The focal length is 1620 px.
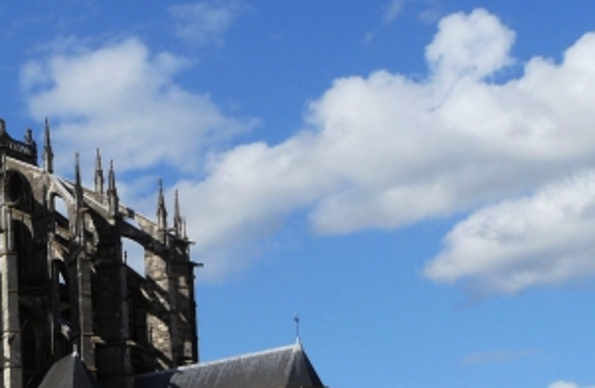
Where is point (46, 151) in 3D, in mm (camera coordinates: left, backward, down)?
(10329, -66124, -1742)

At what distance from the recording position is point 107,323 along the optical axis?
199ft

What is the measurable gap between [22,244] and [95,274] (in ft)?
11.3

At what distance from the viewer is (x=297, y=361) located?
57058 millimetres

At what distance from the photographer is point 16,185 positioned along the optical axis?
64.9 m

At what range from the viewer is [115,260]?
61.3m

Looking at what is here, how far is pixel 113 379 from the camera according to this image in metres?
59.9

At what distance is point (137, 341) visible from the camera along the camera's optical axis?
62.9m

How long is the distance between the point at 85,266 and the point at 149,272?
202 inches

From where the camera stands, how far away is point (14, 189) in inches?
2553

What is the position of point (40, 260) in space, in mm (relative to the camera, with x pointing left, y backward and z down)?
(9888, -61917, 2559)

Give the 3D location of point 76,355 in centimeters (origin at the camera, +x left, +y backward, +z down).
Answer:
(765, -5576, 558)

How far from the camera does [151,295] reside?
62.9m

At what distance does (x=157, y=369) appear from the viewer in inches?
2447
